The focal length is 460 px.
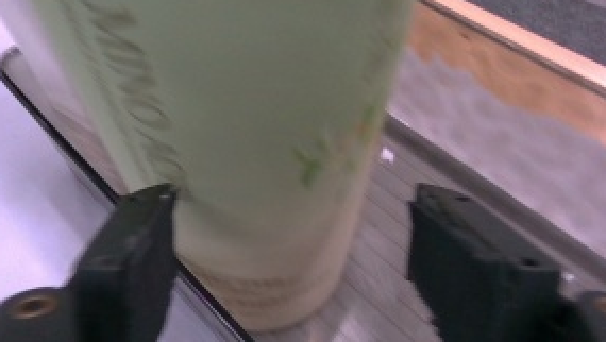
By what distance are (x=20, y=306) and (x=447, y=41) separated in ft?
0.644

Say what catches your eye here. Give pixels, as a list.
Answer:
- green bottle (249, 96)

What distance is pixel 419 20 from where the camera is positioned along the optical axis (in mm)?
214

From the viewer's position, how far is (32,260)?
212 millimetres

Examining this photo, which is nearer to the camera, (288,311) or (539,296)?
(539,296)

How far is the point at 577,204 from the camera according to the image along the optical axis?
214 mm

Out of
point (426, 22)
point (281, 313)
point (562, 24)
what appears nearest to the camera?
point (281, 313)

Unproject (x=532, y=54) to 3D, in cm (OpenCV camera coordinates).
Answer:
(8.7, -4.4, 18.8)

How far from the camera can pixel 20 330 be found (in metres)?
0.056

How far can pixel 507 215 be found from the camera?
0.232m

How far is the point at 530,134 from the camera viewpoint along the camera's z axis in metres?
0.209

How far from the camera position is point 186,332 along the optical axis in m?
0.195

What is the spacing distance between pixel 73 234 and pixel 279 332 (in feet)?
0.375

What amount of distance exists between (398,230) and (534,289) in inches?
6.07

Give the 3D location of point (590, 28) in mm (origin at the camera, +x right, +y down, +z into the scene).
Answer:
(727, -363, 1279)

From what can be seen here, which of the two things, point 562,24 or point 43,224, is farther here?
point 562,24

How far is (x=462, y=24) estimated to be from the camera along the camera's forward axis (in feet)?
0.657

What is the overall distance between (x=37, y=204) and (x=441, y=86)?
21.3 centimetres
